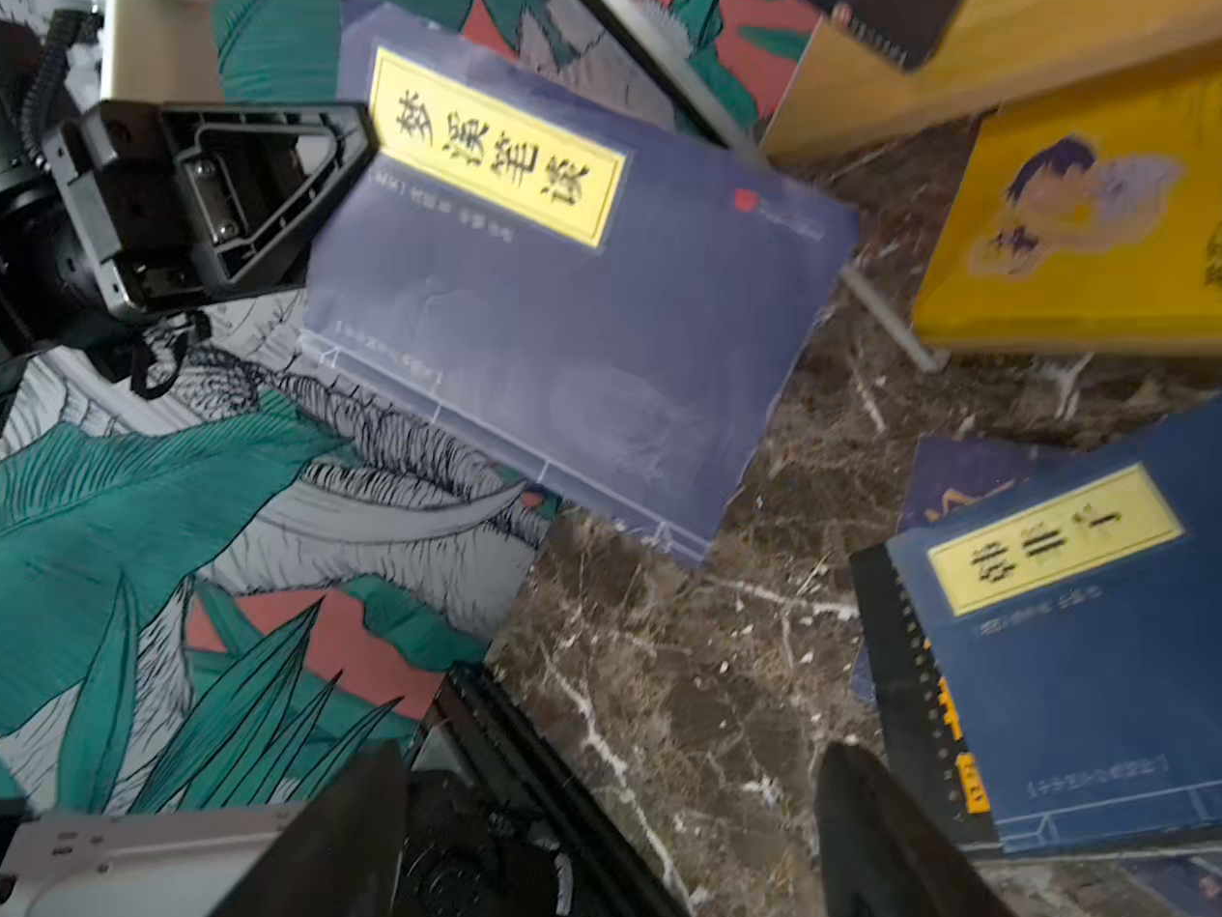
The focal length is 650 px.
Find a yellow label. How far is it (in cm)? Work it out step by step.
Pixel: (511, 158)
Endpoints: (370, 95), (612, 203)
Apparent span = √((612 - 370)² + (203 - 95)²) = 265 px
Real span ≈ 9.3 cm
Distance from the camera = focal length · real span / apparent span = 650 · 9.3 / 265 = 22.8 cm
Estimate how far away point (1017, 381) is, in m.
0.408
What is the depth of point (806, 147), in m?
0.324
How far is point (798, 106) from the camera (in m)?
0.344
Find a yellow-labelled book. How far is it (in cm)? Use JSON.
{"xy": [1220, 207], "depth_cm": 31.4}
